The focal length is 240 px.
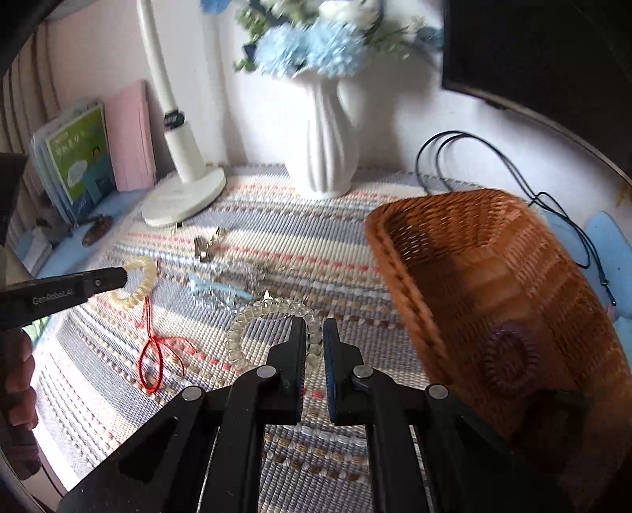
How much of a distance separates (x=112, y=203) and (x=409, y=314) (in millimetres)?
648

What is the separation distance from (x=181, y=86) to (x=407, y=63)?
0.380 metres

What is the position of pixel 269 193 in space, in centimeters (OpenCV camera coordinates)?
(-6.6, -9.9, 33.4)

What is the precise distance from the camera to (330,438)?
0.440 feet

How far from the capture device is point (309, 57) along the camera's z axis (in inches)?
6.30

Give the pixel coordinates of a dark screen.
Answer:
(553, 58)

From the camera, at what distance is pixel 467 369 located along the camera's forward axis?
14.1cm

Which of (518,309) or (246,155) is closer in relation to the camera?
(518,309)

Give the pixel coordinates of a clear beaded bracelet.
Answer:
(251, 316)

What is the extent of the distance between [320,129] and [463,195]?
0.162 meters

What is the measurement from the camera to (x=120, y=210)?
1.279ft

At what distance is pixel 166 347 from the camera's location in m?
0.187

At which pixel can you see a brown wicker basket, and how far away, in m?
[446,245], 0.208 m

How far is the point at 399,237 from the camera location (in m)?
0.191

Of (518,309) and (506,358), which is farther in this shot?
(518,309)

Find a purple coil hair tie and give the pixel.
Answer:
(509, 361)

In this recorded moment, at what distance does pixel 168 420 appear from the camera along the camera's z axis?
0.050 metres

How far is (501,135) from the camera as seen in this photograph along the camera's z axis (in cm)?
24.5

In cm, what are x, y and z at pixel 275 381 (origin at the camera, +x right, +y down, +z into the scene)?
(-1.4, 4.0, 7.5)

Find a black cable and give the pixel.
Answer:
(513, 169)

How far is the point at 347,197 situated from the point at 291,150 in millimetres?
97

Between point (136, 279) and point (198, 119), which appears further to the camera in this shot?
point (198, 119)

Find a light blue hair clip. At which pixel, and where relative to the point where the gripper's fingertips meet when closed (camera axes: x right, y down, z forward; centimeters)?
(215, 288), offset (-9.6, -1.2, 8.6)
